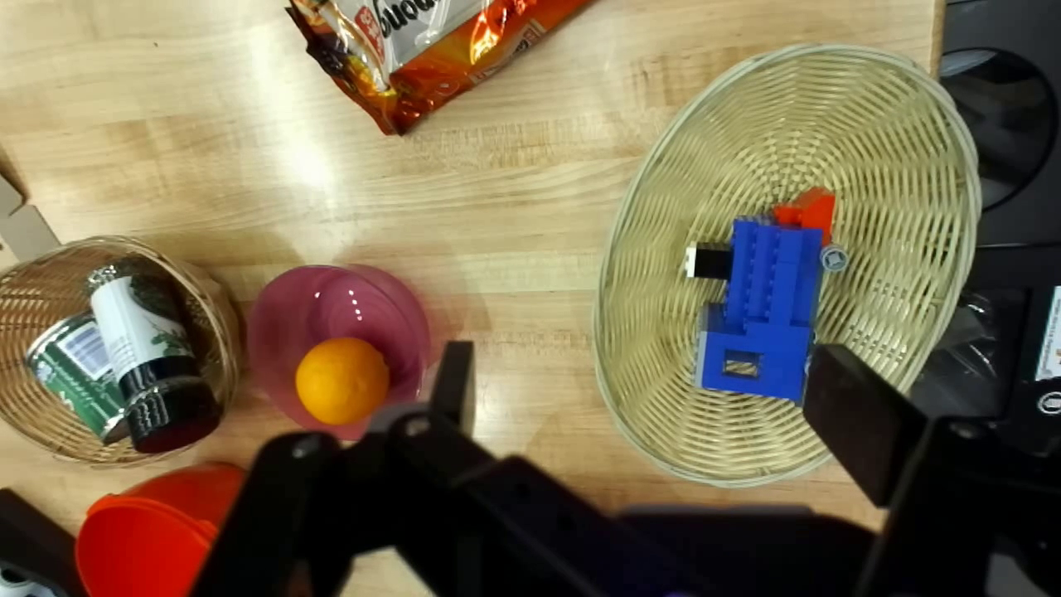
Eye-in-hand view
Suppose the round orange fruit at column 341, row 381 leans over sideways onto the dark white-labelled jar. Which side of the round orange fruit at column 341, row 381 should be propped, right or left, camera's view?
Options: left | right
left
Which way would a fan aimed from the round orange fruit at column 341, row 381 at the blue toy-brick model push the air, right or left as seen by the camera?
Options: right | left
right
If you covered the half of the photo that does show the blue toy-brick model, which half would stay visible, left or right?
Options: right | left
left
